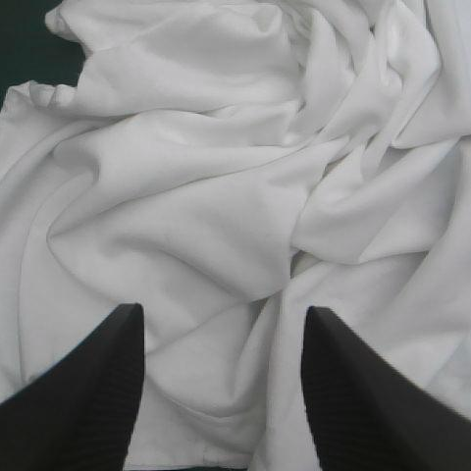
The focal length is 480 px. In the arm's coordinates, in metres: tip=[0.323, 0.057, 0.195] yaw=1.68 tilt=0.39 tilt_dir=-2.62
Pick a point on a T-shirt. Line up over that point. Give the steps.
T-shirt: at (229, 187)
Where the gripper would land: (257, 278)
Gap right in the image ≈ -0.014 m
Gap up in the image ≈ 0.043 m
Image right, in the arm's axes = (cos(yaw), sin(yaw)) = (cos(1.68), sin(1.68)) = (-0.109, 0.994)
Image up, in the arm's axes = (-sin(yaw), cos(yaw)) = (-0.994, -0.109)
Move = gap right * image right + gap up * image up = -0.014 * (-0.109, 0.994) + 0.043 * (-0.994, -0.109) = (-0.041, -0.019) m
Goal = tip + move = (0.323, 0.057) + (-0.041, -0.019) = (0.282, 0.038) m
Distance to move = sqrt((-0.041)^2 + (-0.019)^2) = 0.045 m
Lined up before moving (within 0.02 m)? 0.045 >= 0.02, so no
